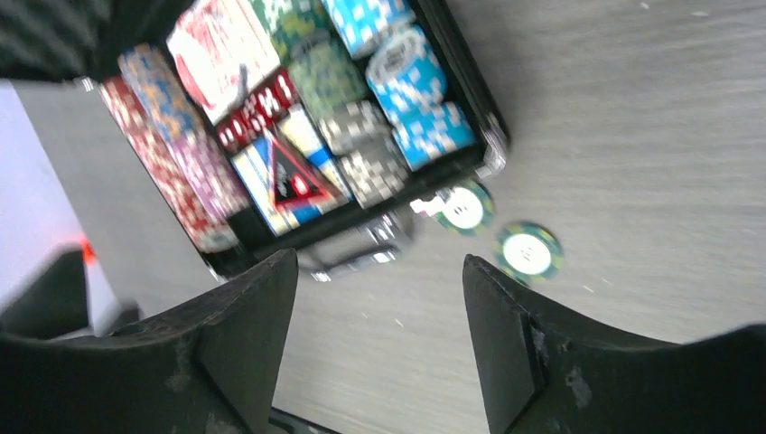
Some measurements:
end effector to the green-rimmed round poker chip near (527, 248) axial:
0.059 m.
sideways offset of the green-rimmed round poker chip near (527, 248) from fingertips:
0.092 m to the right.
